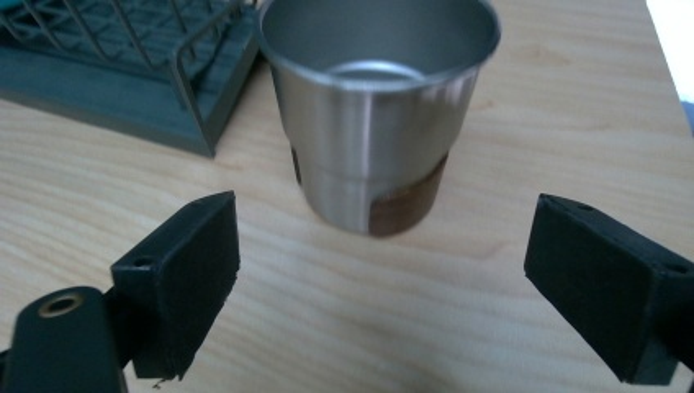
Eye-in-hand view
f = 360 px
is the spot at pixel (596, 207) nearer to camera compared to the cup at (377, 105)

No

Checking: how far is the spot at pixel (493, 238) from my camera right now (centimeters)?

15.8 centimeters.

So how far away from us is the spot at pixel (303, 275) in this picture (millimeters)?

The spot at pixel (303, 275) sits about 148 millimeters away.

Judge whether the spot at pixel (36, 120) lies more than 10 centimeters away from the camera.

Yes

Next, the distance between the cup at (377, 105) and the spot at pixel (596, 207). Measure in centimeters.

About 13.5 centimeters apart.

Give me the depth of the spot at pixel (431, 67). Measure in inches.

I'd say 6.1 inches.

